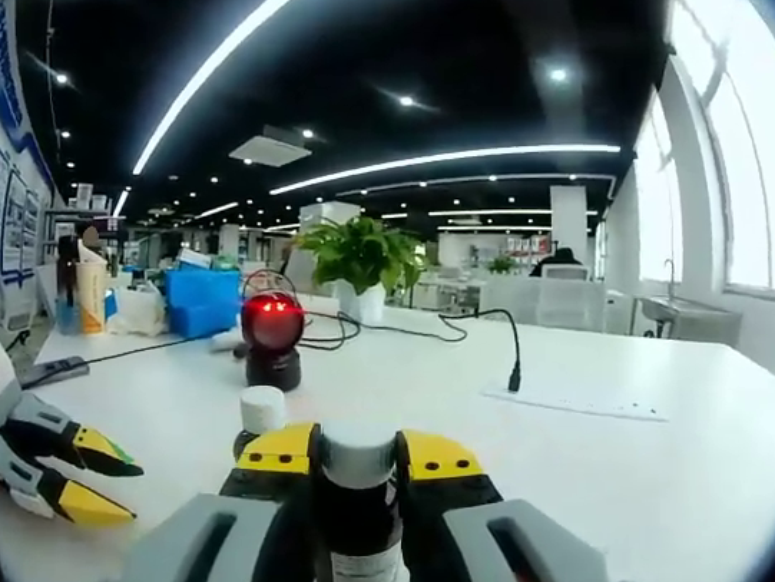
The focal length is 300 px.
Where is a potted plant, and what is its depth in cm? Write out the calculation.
Pixel: (363, 255)
Endpoints: (325, 224), (392, 288)
Size in the image = √((392 - 325)² + (288 - 224)²) = 93 px
Actual size ≈ 26.5 cm
Distance = focal length × actual size / size in the image = 300 × 26.5 / 93 = 85.5 cm
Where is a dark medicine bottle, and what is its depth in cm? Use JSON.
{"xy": [357, 503], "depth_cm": 9.4}
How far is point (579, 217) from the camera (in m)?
4.174
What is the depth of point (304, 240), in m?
0.865
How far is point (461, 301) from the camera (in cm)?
411.7
